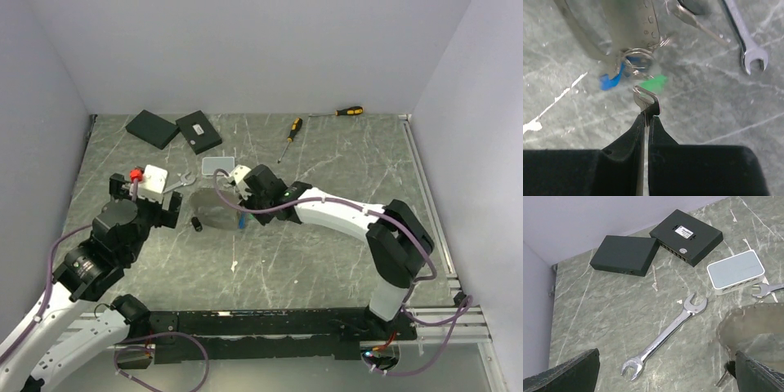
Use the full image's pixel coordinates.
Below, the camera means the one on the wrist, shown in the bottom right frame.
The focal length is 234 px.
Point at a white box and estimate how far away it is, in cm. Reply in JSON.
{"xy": [733, 268], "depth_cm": 47.4}
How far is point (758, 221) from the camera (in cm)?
54.2
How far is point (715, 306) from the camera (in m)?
0.472
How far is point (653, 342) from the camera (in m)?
0.468
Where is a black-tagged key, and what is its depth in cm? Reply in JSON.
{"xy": [726, 373], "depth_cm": 40.5}
